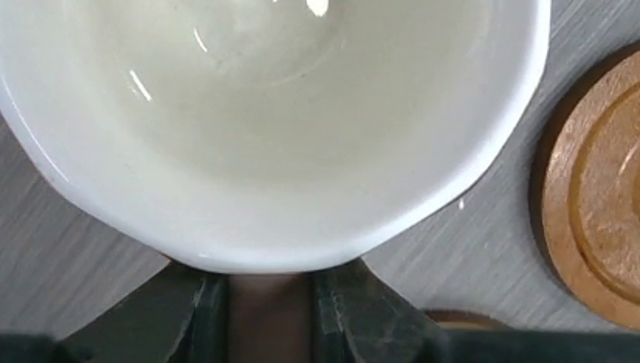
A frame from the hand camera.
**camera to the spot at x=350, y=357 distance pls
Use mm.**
79 mm

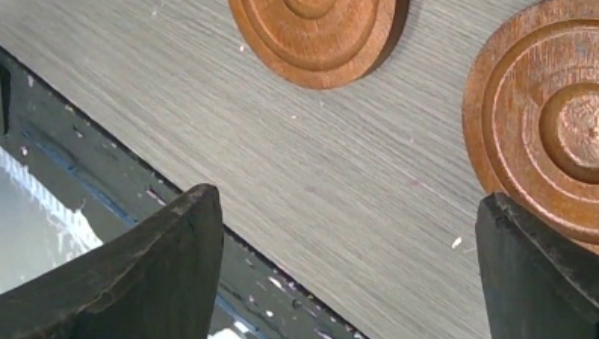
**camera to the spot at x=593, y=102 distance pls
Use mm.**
234 mm

